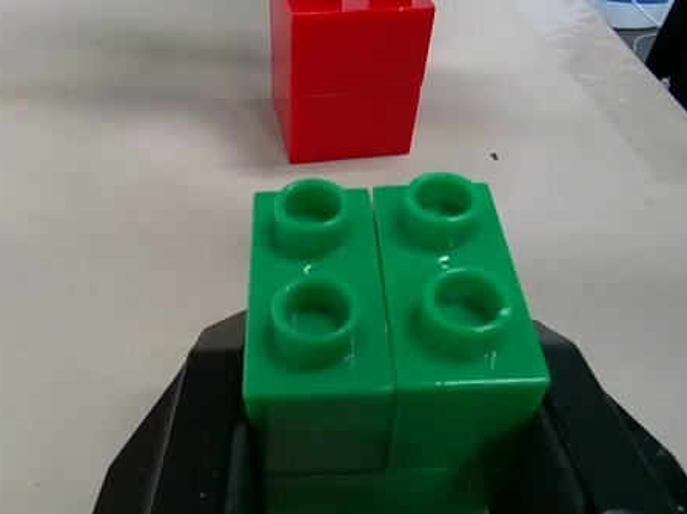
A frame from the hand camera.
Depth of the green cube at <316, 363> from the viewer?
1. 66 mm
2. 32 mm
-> 1. 66 mm
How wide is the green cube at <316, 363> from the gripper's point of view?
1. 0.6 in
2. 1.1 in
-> 1. 0.6 in
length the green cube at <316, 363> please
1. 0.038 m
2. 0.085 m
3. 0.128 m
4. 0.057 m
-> 1. 0.038 m
